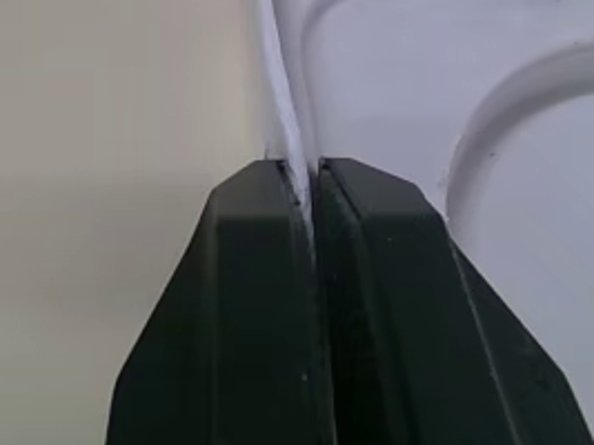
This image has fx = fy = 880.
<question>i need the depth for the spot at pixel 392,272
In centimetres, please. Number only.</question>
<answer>7.2</answer>
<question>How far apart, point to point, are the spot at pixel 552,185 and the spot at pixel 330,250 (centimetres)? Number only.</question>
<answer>4.3</answer>
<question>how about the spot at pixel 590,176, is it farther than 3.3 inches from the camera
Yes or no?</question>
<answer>yes</answer>
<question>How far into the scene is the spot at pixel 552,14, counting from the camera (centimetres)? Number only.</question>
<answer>11.8</answer>
